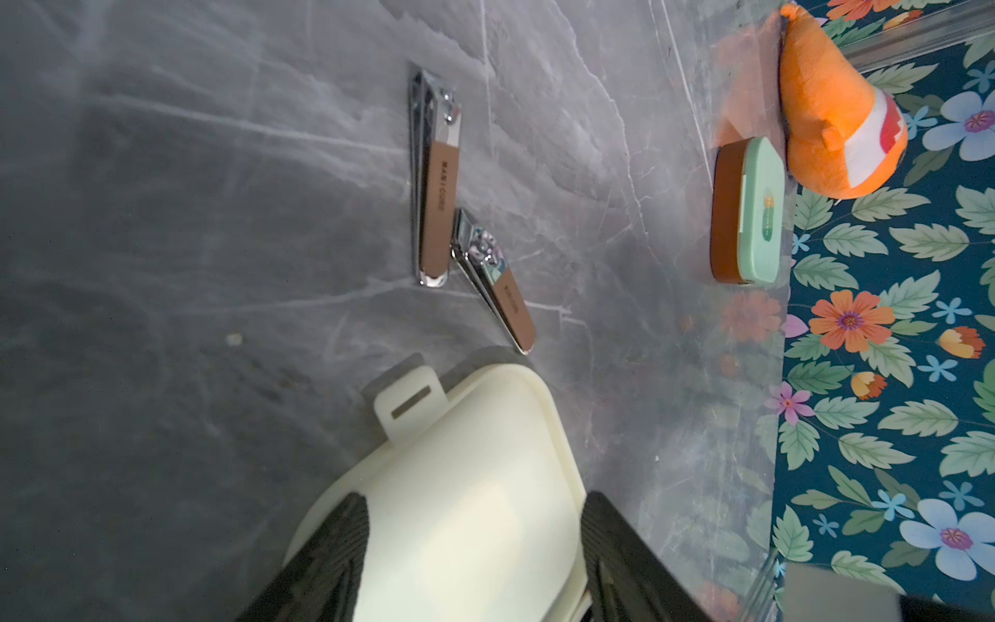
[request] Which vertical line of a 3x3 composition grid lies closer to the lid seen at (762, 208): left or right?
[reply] Right.
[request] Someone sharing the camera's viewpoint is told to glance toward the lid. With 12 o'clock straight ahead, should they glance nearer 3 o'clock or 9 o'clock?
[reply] 3 o'clock.
